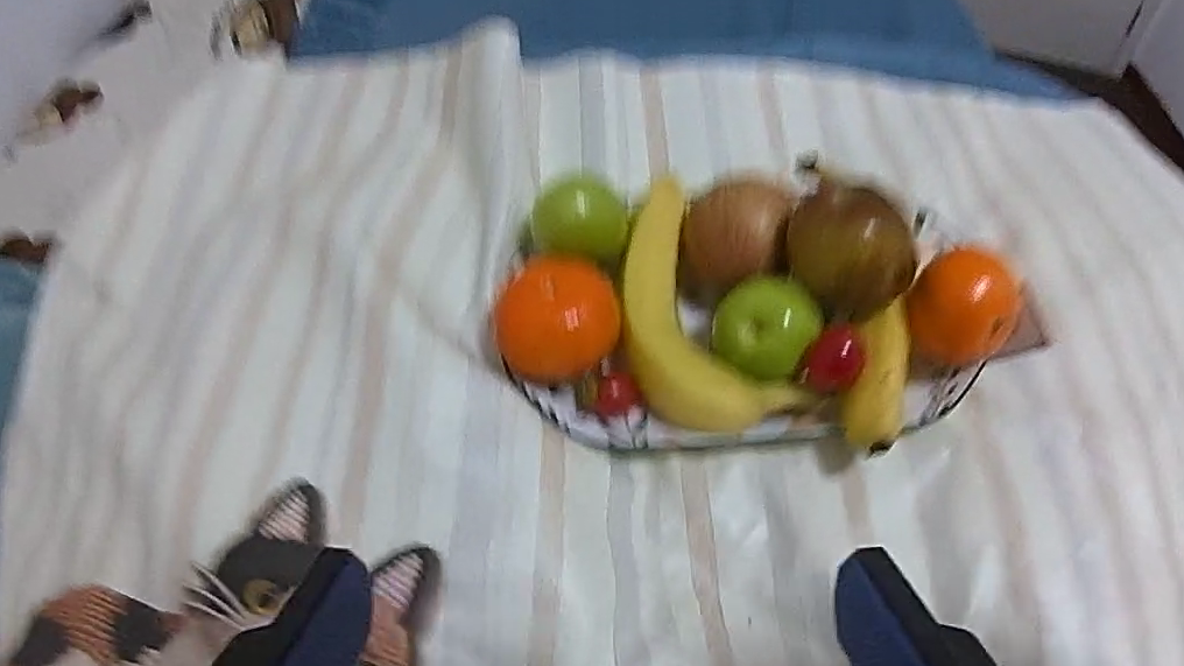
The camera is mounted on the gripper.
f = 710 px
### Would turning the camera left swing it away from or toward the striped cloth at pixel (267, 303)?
toward

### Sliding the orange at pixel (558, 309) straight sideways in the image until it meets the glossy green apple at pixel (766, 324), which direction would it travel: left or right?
right

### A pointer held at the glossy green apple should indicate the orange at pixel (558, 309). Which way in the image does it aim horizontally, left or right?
left

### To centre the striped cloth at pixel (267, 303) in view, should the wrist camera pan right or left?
left

